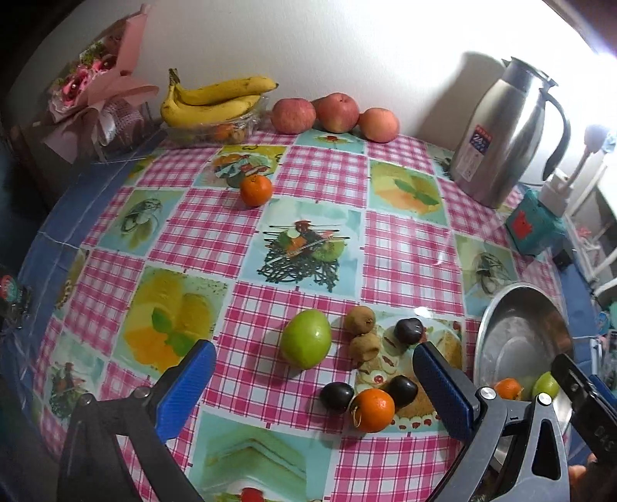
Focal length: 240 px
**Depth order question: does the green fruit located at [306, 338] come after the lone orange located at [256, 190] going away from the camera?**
No

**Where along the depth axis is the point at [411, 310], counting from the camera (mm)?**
221 mm

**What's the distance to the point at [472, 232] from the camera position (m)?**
0.279 m

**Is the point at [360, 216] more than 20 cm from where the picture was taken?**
Yes

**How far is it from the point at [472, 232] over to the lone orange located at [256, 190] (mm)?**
296 mm

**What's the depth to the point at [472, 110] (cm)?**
31.0 cm

